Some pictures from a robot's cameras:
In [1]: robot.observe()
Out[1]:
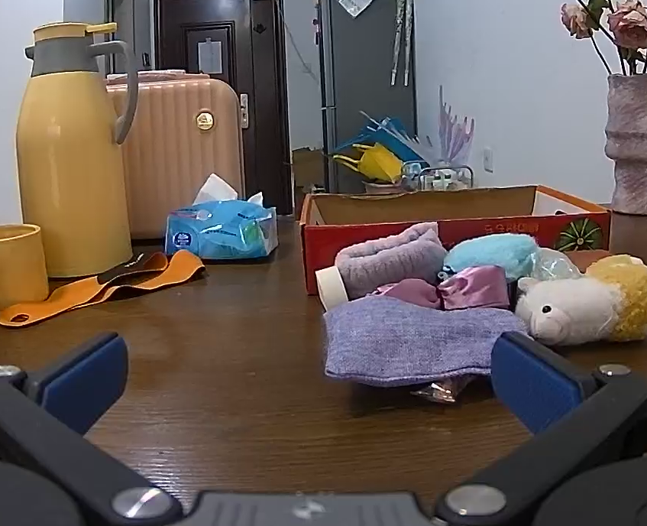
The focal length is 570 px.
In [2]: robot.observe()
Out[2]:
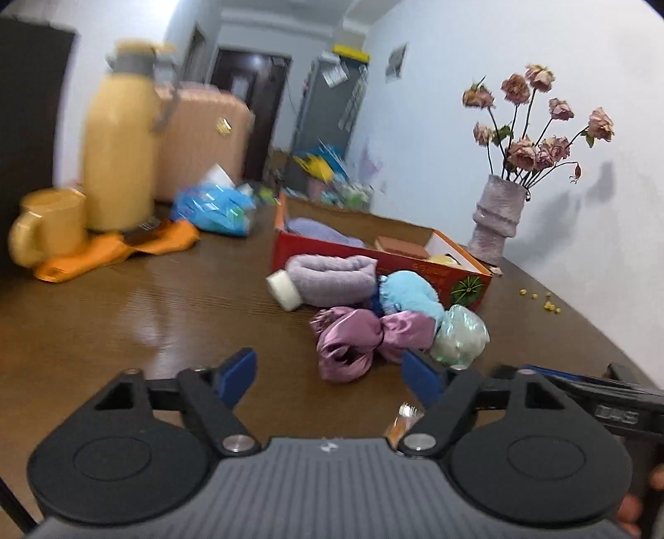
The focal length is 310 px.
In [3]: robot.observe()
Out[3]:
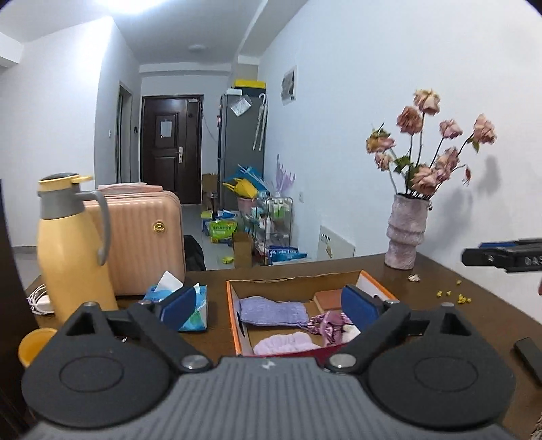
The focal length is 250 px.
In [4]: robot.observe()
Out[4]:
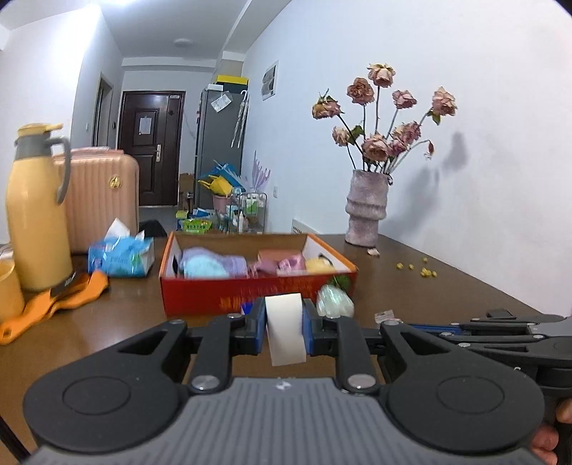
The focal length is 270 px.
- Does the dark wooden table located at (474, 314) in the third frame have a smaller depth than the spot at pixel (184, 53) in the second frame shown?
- yes
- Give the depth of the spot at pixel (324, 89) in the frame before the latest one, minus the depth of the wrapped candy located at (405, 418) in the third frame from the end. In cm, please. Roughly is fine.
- 137 cm
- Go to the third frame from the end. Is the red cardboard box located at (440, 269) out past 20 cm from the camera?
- yes
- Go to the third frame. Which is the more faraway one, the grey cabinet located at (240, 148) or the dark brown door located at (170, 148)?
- the dark brown door
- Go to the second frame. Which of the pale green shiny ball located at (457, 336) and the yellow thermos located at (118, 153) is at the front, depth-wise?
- the pale green shiny ball
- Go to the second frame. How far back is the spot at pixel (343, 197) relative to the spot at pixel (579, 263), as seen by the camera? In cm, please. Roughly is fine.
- 156 cm
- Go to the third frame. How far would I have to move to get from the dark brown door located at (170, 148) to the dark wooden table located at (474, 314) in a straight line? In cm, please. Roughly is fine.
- 482 cm
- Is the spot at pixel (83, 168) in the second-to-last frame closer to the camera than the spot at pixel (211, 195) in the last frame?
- yes
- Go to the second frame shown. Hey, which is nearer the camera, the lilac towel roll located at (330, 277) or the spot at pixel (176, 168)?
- the lilac towel roll located at (330, 277)
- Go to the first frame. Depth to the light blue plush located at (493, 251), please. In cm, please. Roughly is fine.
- 46 cm
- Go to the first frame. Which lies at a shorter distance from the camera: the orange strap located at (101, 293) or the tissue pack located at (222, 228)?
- the orange strap
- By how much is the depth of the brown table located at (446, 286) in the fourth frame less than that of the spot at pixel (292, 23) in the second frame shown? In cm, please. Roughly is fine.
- 278 cm
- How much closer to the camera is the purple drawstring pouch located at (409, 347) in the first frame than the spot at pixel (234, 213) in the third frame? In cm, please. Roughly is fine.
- 270 cm
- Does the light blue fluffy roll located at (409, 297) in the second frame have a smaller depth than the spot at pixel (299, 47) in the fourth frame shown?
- yes
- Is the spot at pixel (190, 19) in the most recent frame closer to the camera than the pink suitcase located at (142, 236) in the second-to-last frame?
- no
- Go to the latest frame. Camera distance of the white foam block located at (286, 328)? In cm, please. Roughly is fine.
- 13 cm
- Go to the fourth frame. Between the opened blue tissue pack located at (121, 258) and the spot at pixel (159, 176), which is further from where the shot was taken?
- the spot at pixel (159, 176)
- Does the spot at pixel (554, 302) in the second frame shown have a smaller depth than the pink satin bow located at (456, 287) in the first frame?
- no
